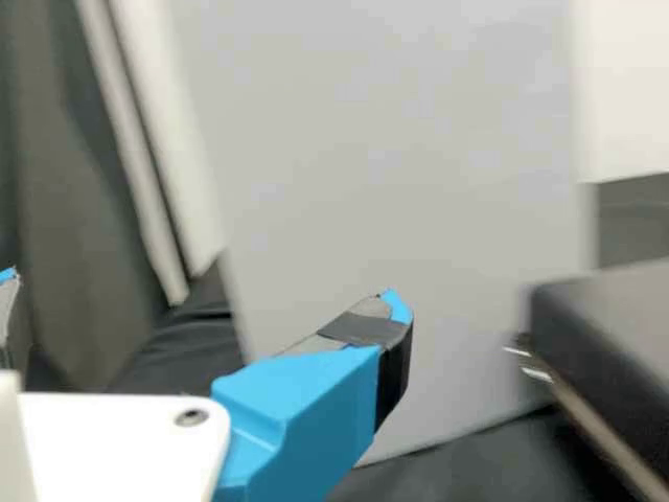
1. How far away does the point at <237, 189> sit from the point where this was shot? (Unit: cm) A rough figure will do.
About 23 centimeters.
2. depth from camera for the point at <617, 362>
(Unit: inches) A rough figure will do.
That's 7 inches.
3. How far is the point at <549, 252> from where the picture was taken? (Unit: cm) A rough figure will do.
Its depth is about 27 centimeters.
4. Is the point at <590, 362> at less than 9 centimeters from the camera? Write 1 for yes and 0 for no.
0
